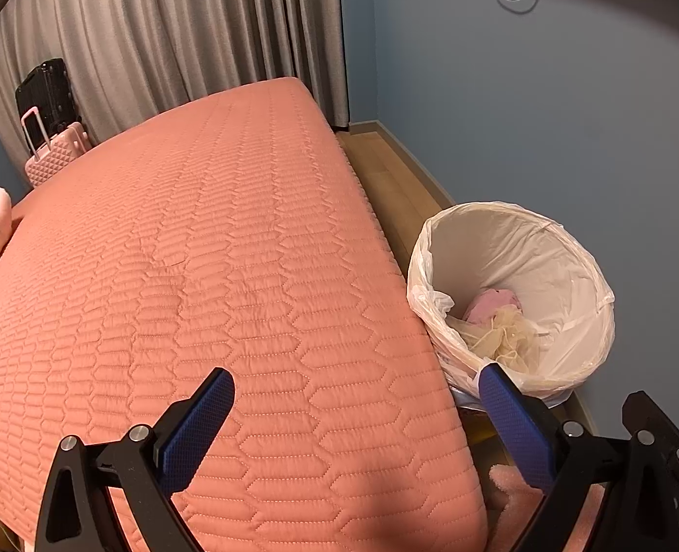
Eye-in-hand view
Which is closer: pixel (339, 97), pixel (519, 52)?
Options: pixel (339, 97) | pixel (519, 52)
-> pixel (519, 52)
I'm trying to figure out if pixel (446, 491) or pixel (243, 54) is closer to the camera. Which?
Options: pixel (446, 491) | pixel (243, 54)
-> pixel (446, 491)
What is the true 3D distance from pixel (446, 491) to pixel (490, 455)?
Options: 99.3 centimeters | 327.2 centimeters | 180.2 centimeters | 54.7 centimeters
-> 54.7 centimeters
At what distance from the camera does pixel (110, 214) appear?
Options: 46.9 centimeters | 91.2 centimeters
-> 46.9 centimeters
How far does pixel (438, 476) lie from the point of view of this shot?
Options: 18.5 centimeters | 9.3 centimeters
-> 18.5 centimeters
